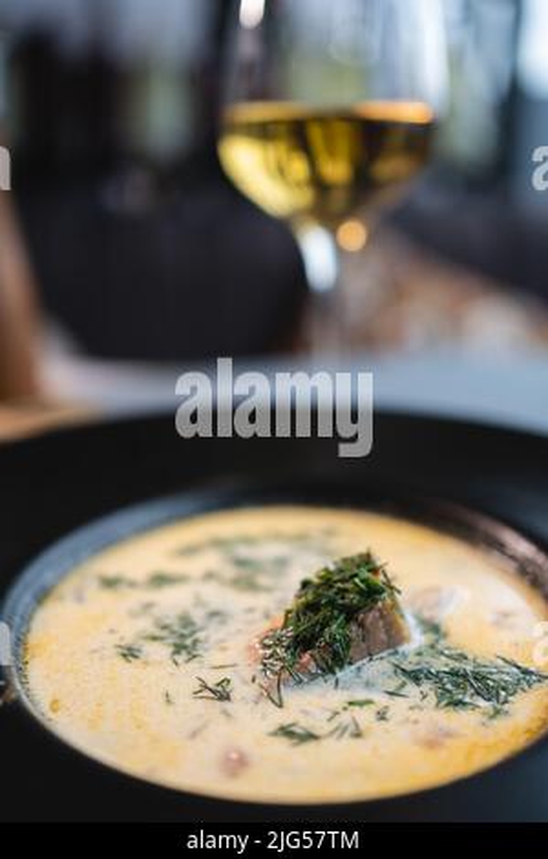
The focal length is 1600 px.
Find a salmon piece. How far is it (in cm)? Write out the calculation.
Location: (335, 622)
Edges: (262, 668), (393, 585)
Apparent size = sqrt((393 - 262)^2 + (668 - 585)^2) = 155 px
Actual size: about 4.6 cm
Depth = focal length * actual size / apparent size = 1600 * 4.6 / 155 = 47.5 cm
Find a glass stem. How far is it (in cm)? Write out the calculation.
Location: (322, 291)
Edges: (316, 225), (327, 355)
Apparent size = sqrt((327 - 316)^2 + (355 - 225)^2) = 130 px
Actual size: about 6.1 cm
Depth = focal length * actual size / apparent size = 1600 * 6.1 / 130 = 75.1 cm
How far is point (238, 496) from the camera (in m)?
0.608
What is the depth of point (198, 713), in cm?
44.4
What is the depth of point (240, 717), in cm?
44.4
